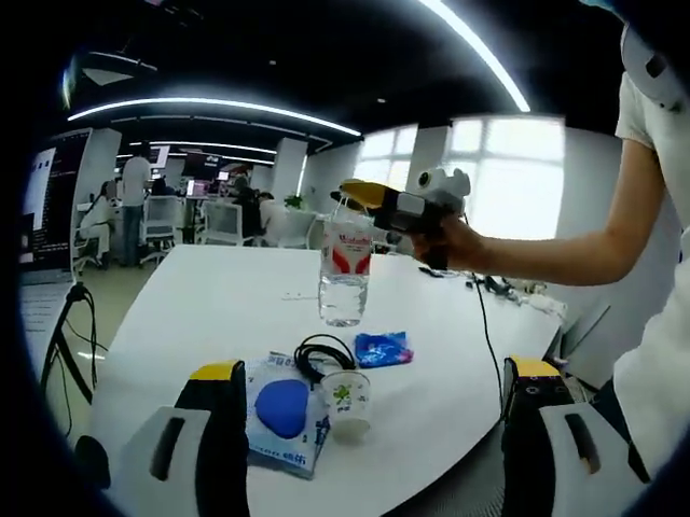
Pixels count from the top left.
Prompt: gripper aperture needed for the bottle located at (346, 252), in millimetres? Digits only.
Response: 53

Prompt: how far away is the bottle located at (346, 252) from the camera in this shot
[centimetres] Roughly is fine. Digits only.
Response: 25

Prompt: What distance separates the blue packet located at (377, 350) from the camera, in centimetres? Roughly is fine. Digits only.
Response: 45

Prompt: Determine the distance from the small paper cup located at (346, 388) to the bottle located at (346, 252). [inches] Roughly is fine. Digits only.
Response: 7

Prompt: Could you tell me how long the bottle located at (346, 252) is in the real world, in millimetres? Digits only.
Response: 134

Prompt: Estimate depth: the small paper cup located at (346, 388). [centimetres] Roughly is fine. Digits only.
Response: 28

